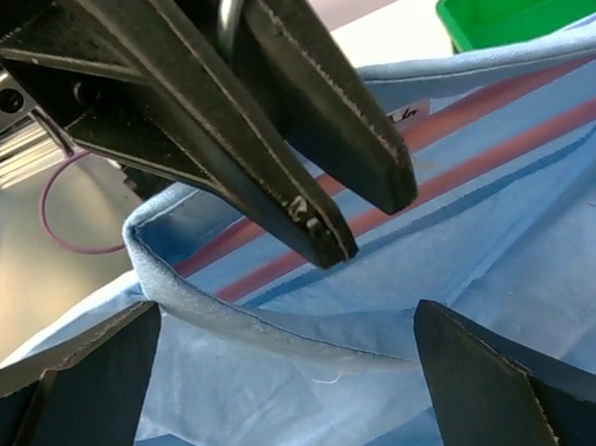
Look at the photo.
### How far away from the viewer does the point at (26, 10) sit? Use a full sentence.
The estimated depth of the point at (26, 10) from the camera is 8.6 cm.

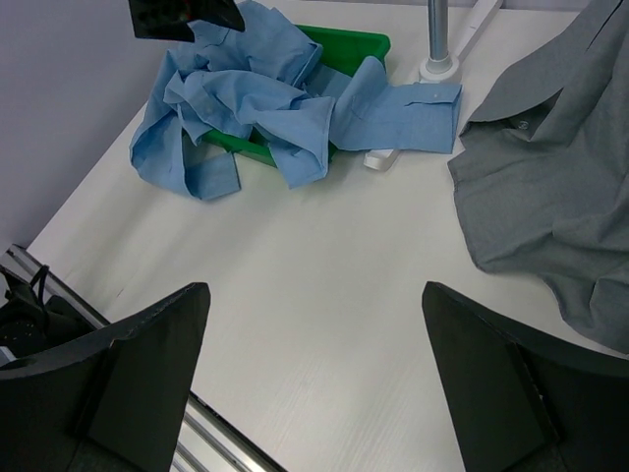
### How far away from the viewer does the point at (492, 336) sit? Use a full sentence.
The estimated depth of the point at (492, 336) from the camera is 9.2 cm.

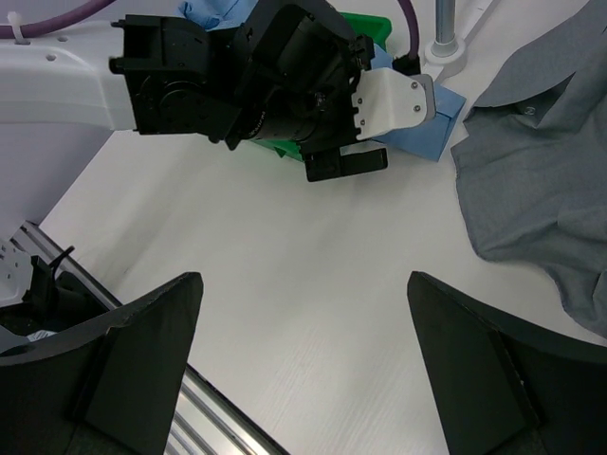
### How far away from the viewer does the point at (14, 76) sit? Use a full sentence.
The estimated depth of the point at (14, 76) from the camera is 22.5 cm.

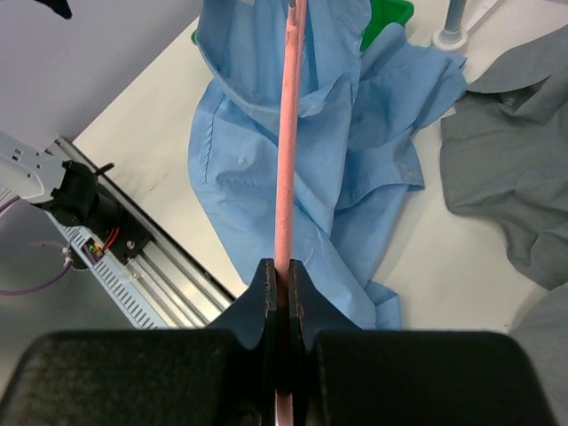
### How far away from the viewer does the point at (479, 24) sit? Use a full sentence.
The estimated depth of the point at (479, 24) from the camera is 59.0 cm.

